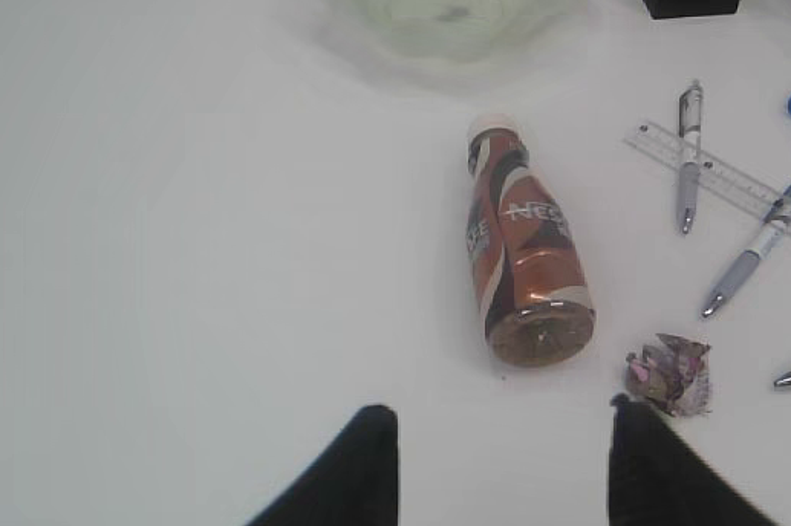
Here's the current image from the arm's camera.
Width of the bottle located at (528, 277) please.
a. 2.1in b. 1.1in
a. 2.1in
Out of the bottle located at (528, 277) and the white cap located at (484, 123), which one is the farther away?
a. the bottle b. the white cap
b. the white cap
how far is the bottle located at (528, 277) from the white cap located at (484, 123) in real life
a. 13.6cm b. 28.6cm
a. 13.6cm
